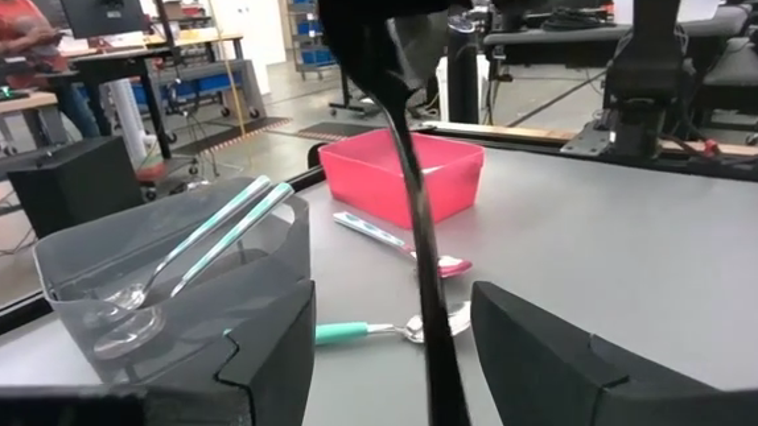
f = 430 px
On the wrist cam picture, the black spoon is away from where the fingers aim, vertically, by 6.7 centimeters up.
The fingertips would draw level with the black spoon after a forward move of 1.7 centimeters.
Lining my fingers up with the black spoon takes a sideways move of 0.4 centimeters left.
